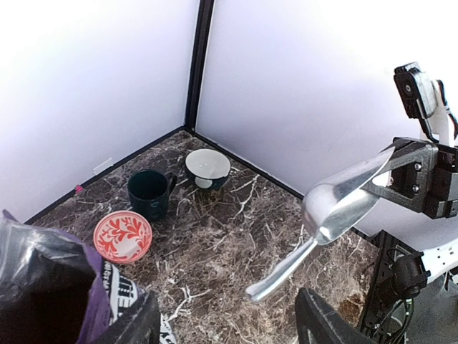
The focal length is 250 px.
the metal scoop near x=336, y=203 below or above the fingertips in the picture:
above
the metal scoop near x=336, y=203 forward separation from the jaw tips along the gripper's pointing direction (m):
0.077
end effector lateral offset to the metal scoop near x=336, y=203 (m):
right: 0.078
